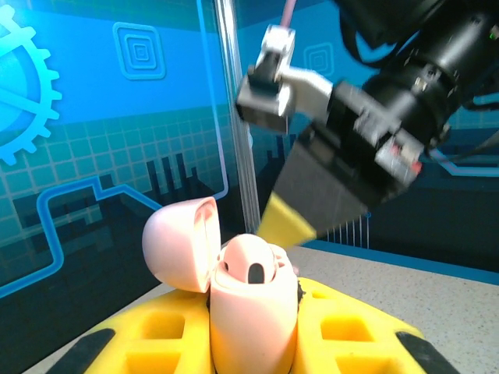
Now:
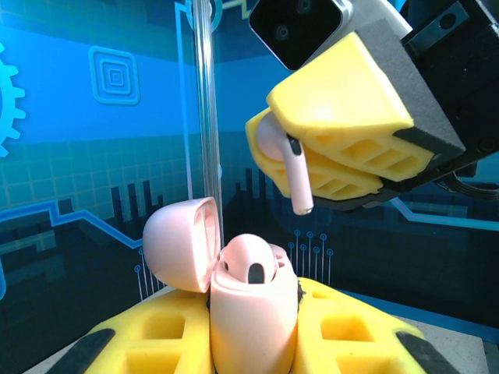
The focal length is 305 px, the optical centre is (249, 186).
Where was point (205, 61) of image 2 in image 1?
[227, 27]
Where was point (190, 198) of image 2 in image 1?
[223, 169]
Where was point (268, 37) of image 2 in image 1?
moved
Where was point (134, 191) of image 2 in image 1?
[168, 164]
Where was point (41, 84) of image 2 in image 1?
[72, 65]
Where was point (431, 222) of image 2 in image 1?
[478, 175]
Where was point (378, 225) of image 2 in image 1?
[419, 182]
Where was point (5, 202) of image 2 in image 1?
[53, 180]
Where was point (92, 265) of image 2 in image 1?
[136, 235]
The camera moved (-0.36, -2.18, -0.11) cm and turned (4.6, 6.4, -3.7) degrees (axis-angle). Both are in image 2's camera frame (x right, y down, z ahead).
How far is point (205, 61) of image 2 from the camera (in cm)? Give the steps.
Match in image 1: (227, 27)
Lens distortion: small
With the camera's turn undone = (227, 27) rotated by (-4.6, -6.4, 3.7) degrees = (203, 53)
Disparity in y = 53 - 61 = -8 px, too small to triangulate
Depth by eye ≈ 85.3 cm
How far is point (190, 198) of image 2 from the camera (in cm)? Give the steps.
Match in image 1: (223, 169)
Lens distortion: small
With the camera's turn undone = (223, 169) rotated by (-4.6, -6.4, 3.7) degrees = (189, 191)
Disparity in y = 191 - 198 = -7 px, too small to triangulate
Depth by eye ≈ 88.1 cm
